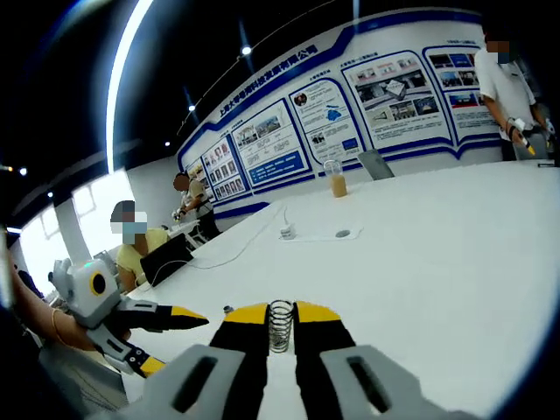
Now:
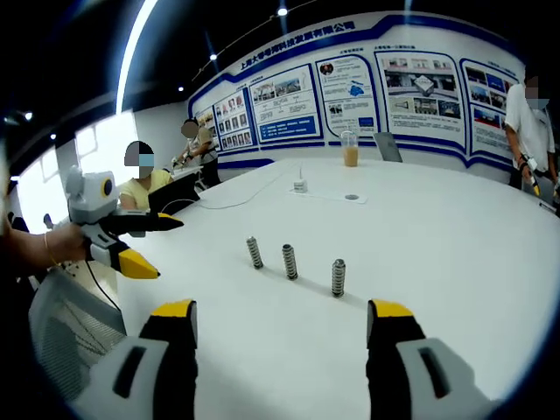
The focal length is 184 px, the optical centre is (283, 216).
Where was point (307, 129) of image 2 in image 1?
[295, 164]
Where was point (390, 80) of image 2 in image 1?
[363, 94]
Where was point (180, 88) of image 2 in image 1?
[167, 143]
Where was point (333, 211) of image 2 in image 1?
[323, 255]
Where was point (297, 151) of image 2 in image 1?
[289, 189]
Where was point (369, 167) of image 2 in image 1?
[358, 192]
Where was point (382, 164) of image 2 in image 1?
[371, 186]
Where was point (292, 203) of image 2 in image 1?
[281, 253]
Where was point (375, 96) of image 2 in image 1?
[353, 115]
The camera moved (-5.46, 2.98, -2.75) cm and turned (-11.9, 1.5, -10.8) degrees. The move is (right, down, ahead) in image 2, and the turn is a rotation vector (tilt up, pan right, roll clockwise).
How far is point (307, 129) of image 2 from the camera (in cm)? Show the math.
Match in image 1: (295, 164)
Lens distortion: too large to triangulate
Depth ≈ 229.3 cm
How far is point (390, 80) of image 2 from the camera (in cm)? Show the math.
Match in image 1: (363, 94)
Lens distortion: too large to triangulate
Depth ≈ 131.2 cm
